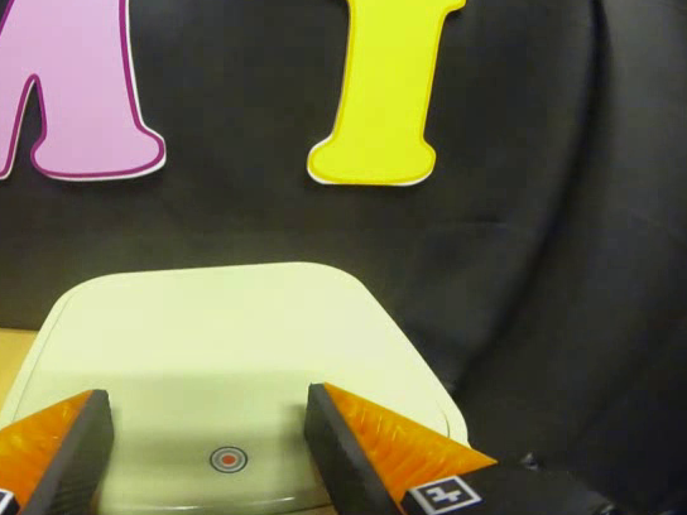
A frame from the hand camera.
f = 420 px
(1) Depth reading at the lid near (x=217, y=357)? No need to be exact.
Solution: 0.20 metres.
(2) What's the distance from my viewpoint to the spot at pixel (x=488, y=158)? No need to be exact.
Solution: 0.51 metres.
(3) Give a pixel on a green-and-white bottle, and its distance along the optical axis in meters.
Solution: This image doesn't seem to have a green-and-white bottle in it.
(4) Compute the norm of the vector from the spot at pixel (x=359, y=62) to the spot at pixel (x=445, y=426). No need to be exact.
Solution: 0.37 metres.
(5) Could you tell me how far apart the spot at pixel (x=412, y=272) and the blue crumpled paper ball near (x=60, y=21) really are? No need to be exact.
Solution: I don't see the blue crumpled paper ball anywhere in the frame.
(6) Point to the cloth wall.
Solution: (x=217, y=232)
